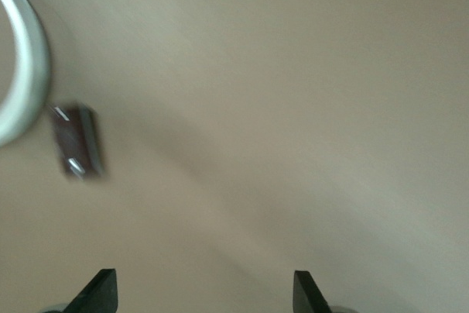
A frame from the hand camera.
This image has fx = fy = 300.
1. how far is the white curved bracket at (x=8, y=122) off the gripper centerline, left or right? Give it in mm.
left 179
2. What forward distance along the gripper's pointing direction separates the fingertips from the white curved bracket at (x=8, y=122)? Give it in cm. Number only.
10.6
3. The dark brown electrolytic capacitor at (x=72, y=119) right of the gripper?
no
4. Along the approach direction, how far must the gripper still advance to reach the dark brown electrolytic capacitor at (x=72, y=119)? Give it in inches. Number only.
3.8
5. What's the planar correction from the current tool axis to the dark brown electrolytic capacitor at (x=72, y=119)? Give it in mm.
left 118; up 99
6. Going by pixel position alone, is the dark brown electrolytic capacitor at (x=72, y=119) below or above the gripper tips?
above
